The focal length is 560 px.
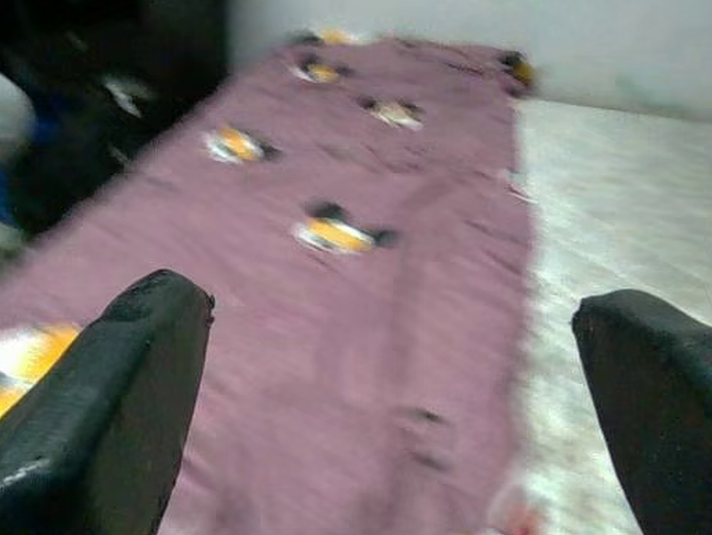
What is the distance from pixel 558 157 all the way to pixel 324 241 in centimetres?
54.9

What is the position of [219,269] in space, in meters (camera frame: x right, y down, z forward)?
(-0.163, 0.003, 0.667)

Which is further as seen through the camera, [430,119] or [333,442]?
[430,119]

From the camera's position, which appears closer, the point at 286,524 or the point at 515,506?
the point at 286,524

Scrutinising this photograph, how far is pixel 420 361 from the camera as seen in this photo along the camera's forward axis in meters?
0.551

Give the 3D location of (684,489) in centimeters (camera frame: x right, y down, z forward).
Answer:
(4.2, 2.8, 7.2)

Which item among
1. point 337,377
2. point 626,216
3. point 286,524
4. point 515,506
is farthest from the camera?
point 626,216

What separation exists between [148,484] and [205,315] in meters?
0.034

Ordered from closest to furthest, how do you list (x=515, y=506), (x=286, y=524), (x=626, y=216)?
(x=286, y=524), (x=515, y=506), (x=626, y=216)

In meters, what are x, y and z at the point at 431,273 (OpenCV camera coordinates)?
(0.090, 0.008, 0.681)

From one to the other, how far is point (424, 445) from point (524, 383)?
143 mm

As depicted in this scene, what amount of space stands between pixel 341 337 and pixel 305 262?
0.149 m

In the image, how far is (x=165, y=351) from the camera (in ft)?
0.256

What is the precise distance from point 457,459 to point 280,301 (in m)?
0.262

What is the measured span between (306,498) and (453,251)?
431 mm

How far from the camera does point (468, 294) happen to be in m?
0.648

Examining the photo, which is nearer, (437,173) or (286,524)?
(286,524)

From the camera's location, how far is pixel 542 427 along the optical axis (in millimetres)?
523

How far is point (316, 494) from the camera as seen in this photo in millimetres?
367

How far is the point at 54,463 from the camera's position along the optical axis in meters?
0.055

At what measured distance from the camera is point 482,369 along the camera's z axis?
0.536 m

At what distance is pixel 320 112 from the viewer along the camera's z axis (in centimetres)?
107.7

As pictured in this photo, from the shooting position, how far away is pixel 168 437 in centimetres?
8.0
